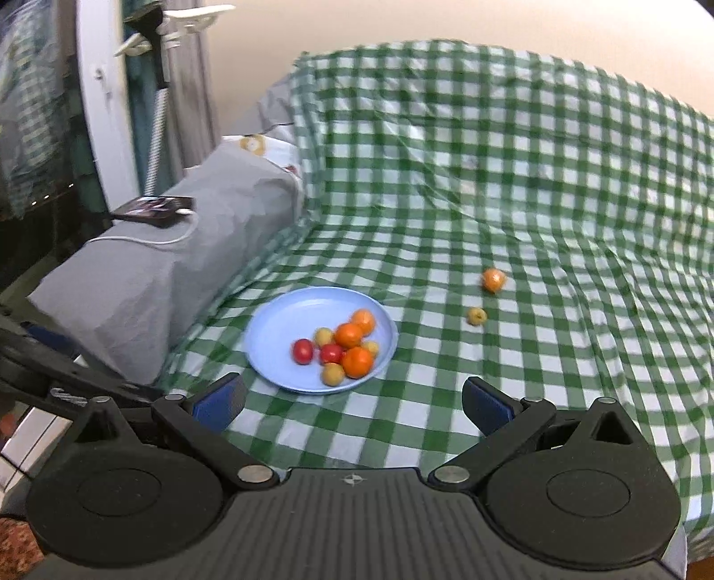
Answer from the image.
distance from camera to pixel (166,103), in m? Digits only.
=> 0.684
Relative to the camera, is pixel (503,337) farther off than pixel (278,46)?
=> No
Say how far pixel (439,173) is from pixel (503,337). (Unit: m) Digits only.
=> 0.411
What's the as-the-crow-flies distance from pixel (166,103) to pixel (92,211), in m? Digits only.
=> 0.968
